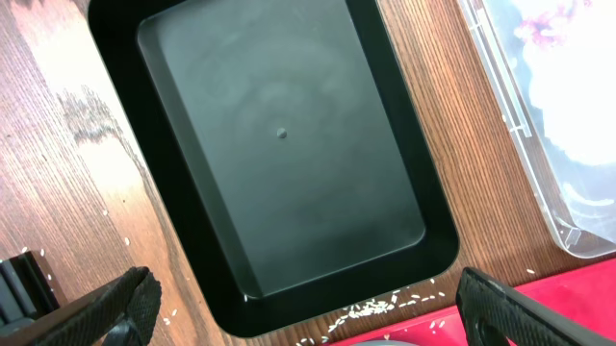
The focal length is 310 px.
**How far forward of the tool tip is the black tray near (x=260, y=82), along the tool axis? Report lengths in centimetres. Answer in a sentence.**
Projected onto the approach axis, the distance from the fingertips to the black tray near (x=260, y=82) comes to 18.8 centimetres.

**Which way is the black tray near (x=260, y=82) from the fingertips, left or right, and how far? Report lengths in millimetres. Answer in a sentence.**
With respect to the gripper tips, the lateral displacement of the black tray near (x=260, y=82) is 39 millimetres left.

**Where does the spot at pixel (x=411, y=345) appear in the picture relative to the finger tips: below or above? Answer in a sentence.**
In the picture, the spot at pixel (x=411, y=345) is below the finger tips.

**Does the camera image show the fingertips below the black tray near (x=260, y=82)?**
Yes.

